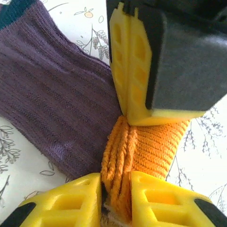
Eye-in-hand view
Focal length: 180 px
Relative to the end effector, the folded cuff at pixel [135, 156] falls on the right.
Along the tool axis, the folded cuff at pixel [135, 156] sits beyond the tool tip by 0.9 centimeters.
